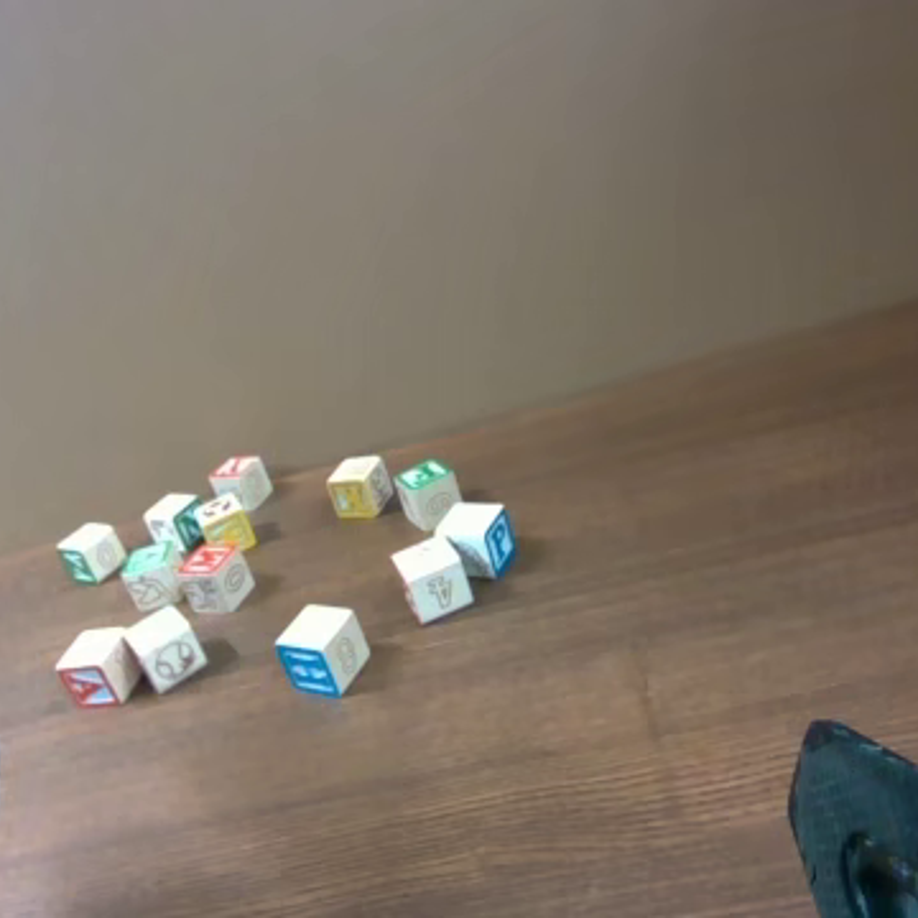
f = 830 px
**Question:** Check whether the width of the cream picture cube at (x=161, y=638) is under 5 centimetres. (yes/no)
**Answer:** Yes

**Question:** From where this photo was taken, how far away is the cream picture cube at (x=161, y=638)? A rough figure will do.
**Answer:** Approx. 17 inches

